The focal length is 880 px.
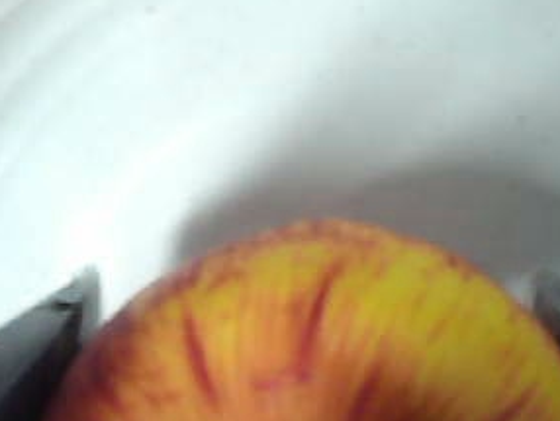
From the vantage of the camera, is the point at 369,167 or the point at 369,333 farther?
the point at 369,167

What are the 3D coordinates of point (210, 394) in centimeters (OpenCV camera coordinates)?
(-0.6, 1.7, 8.4)

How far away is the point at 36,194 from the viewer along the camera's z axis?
0.486 ft

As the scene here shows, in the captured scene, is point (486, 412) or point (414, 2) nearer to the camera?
point (486, 412)

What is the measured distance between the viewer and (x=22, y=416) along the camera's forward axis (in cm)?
10.1

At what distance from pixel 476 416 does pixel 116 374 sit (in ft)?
0.115

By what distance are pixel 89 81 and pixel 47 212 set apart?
2.3cm

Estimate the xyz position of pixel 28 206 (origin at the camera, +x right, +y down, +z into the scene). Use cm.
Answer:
(-4.1, -0.1, 14.8)

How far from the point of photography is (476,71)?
13.6cm

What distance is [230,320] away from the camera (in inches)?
3.40

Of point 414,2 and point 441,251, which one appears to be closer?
point 441,251

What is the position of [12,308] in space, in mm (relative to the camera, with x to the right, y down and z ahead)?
(-44, 16, 152)

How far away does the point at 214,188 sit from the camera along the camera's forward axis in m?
0.147

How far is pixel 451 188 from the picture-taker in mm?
145

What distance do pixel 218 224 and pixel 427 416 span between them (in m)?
0.072

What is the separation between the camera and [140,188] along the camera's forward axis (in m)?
0.148

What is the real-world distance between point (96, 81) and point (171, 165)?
18mm

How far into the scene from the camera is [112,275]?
0.151m

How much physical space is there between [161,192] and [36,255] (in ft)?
0.077

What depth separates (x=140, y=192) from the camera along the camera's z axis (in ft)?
0.486

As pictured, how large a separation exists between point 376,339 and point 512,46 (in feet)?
0.221
